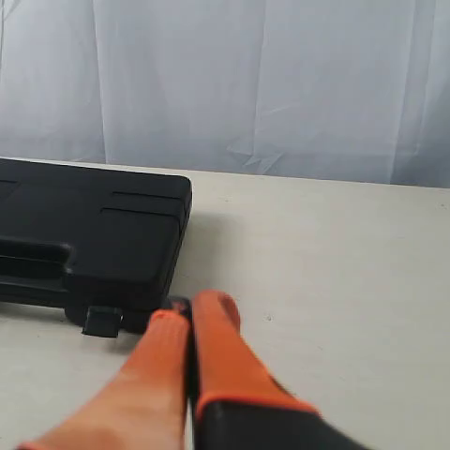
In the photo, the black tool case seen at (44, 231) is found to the left of the gripper.
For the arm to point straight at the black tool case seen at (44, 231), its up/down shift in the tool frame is 8.8 centimetres down.
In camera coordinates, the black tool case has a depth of 40.0 centimetres.
